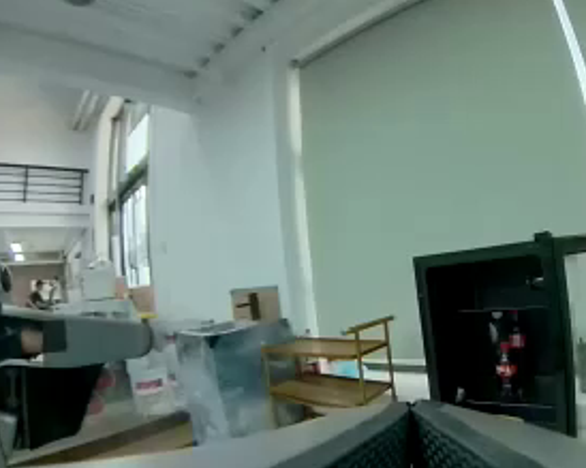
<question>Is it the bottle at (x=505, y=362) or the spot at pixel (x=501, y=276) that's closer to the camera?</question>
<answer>bottle at (x=505, y=362)</answer>
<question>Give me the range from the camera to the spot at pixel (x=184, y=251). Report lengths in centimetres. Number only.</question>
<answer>317.3</answer>
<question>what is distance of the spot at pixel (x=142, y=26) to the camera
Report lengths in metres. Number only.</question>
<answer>2.302</answer>
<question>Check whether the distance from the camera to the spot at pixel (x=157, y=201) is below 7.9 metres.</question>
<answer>Yes</answer>
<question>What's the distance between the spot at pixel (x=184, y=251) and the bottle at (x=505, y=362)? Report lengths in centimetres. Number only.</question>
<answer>291.7</answer>
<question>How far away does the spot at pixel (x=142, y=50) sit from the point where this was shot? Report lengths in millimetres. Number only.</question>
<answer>2576</answer>
